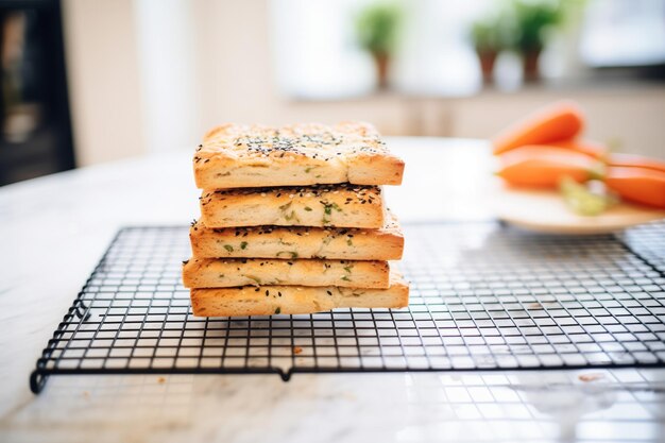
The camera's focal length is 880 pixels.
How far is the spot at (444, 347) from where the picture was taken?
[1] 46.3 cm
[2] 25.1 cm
1

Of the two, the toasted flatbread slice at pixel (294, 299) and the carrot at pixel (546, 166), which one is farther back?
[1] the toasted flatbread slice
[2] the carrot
2

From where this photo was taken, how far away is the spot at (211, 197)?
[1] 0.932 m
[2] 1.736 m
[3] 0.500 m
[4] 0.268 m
3

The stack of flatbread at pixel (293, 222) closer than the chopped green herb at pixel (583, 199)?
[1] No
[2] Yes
2

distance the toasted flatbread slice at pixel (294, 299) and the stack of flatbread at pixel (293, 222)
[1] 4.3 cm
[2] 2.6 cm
1

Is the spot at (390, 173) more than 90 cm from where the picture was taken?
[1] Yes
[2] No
2

